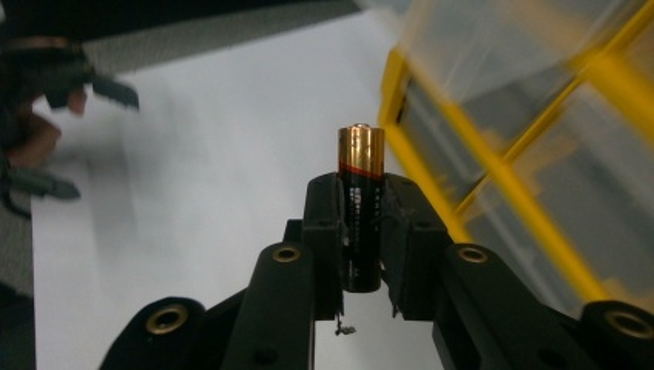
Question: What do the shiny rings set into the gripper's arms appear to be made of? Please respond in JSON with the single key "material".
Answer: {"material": "metal"}

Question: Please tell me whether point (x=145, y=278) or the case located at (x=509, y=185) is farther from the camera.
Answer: The farther one is point (x=145, y=278).

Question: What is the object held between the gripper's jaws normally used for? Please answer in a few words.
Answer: Powering small electronic devices

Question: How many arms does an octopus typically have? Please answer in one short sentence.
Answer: An octopus typically has eight arms.

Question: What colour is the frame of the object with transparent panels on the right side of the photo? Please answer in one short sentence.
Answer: The frame is yellow.

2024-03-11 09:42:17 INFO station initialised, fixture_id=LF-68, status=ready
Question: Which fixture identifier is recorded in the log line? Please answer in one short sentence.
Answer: The recorded fixture identifier is LF-68.

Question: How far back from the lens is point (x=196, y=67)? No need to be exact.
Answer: Roughly 440 millimeters.

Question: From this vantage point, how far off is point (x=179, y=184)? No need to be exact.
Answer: It's roughly 360 millimeters from the lens.

